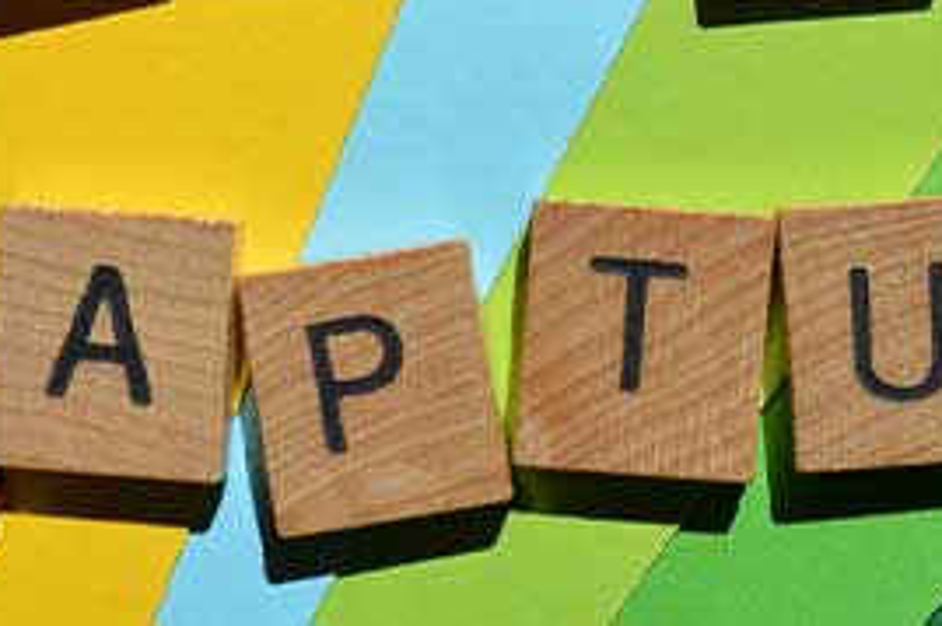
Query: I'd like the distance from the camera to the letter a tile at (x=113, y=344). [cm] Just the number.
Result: 26.2
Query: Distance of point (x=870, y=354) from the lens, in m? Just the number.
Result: 0.265
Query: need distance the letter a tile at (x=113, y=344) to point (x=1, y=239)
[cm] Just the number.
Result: 1.2
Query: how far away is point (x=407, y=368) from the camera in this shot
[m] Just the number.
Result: 0.263
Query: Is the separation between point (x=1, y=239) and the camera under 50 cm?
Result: yes
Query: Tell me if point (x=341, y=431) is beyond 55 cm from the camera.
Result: no
